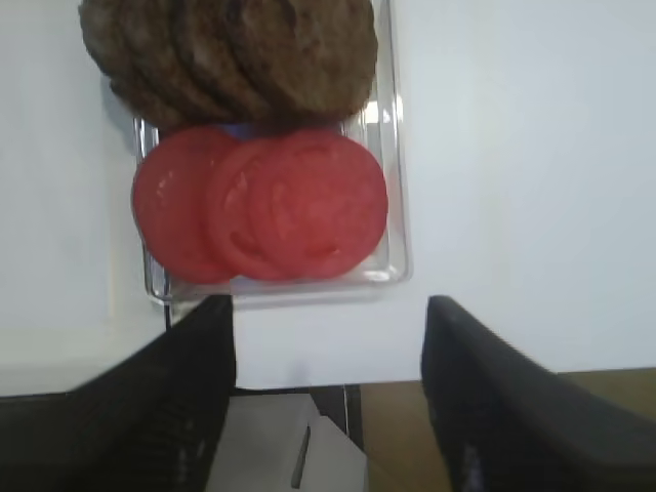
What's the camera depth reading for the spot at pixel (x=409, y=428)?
31.8 centimeters.
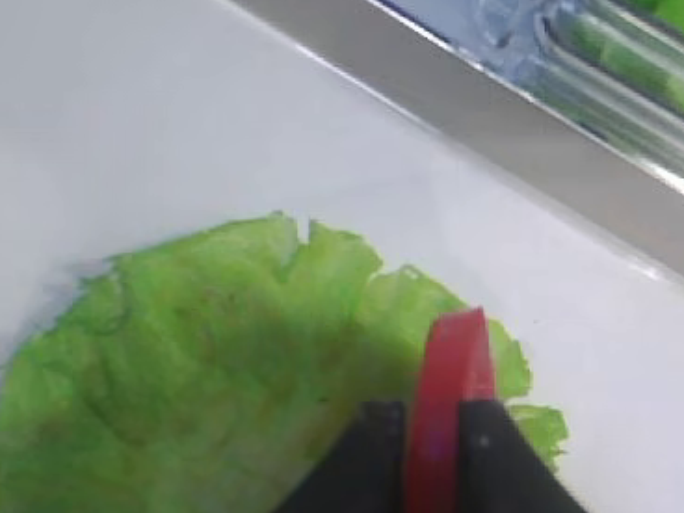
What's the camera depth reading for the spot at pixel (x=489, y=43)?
19.7 centimeters.
